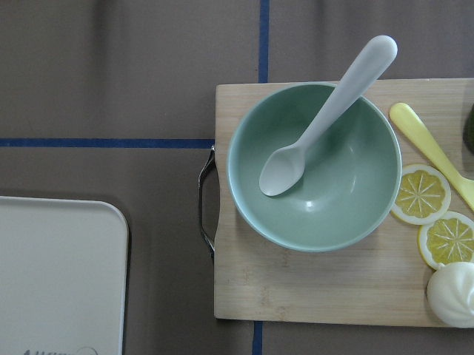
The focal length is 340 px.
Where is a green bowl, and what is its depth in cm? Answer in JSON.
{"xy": [344, 194], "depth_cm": 30.9}
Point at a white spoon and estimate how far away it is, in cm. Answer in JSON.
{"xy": [284, 168], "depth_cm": 31.1}
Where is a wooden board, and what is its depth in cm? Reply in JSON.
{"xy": [369, 282], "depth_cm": 33.5}
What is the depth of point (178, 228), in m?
0.369
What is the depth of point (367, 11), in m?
0.361
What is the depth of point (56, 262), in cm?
37.9
